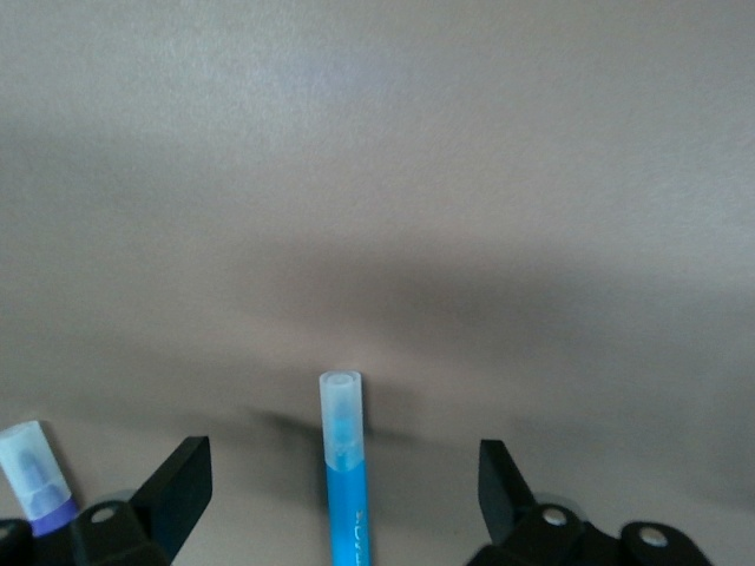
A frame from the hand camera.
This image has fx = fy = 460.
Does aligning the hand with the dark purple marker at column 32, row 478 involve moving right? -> no
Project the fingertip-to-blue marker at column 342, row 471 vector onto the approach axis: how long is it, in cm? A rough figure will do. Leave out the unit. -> 1
